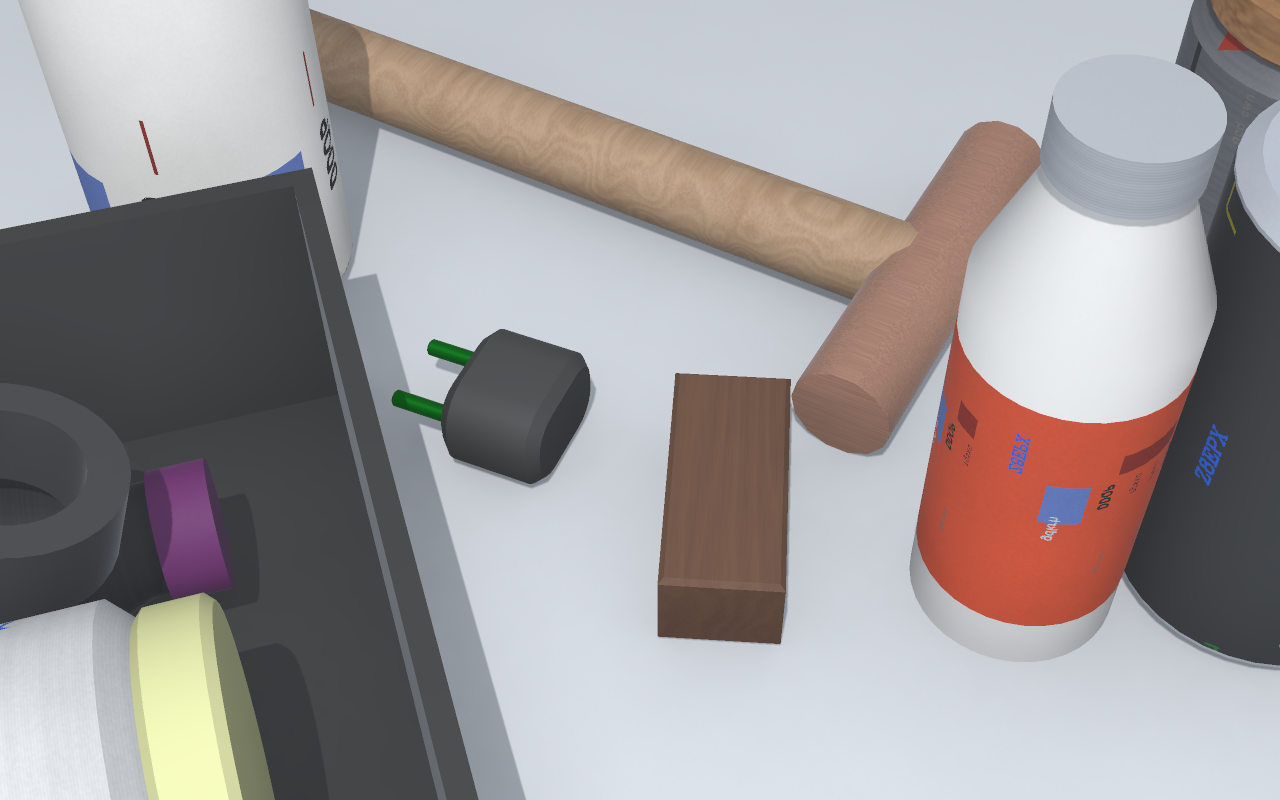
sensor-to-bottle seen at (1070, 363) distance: 311 mm.
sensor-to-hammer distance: 456 mm.
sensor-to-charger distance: 405 mm.
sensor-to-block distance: 385 mm.
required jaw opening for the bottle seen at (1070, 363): 46 mm.
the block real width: 28 mm.
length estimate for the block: 66 mm.
